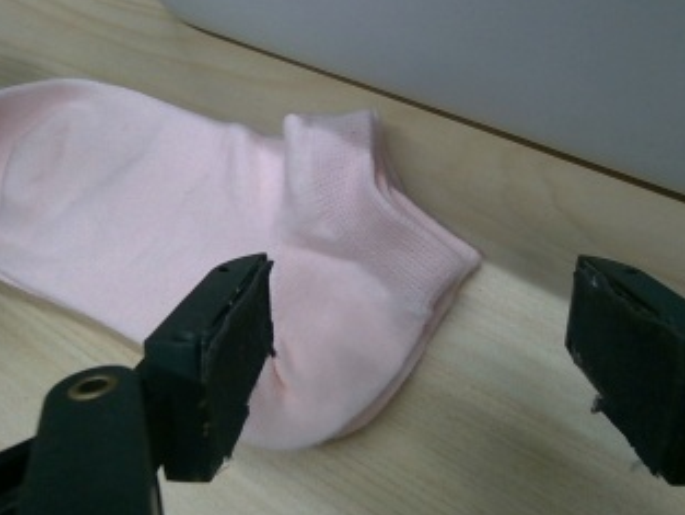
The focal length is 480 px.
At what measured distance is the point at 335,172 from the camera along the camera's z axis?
0.459 ft

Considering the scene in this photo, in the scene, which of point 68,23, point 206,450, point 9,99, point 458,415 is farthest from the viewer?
point 68,23

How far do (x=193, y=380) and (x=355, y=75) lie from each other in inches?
5.17

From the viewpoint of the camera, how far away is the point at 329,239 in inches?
5.63

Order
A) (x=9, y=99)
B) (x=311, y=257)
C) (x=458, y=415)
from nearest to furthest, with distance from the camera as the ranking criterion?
(x=458, y=415) → (x=311, y=257) → (x=9, y=99)

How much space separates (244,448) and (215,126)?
0.111 metres

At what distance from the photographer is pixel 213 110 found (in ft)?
0.610

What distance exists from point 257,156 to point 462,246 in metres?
0.077

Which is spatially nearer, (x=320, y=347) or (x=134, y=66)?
(x=320, y=347)

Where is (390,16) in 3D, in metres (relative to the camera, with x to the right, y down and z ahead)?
(0.013, -0.066, 0.129)

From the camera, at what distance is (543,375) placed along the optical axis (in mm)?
119

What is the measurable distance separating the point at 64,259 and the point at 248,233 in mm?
61

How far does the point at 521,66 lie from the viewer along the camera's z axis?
0.116 m

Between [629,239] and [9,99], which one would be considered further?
[9,99]

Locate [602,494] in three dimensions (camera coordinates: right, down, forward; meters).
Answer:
(0.061, 0.055, 0.106)

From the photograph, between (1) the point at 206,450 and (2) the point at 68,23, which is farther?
(2) the point at 68,23

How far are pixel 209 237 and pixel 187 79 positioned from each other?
0.251 ft

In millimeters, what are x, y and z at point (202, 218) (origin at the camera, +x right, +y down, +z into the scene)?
(-47, -13, 165)

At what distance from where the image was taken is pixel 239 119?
0.181 metres

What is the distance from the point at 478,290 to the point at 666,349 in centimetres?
6.7

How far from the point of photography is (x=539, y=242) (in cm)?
13.4

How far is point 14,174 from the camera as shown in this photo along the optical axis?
0.188 meters

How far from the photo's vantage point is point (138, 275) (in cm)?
15.8
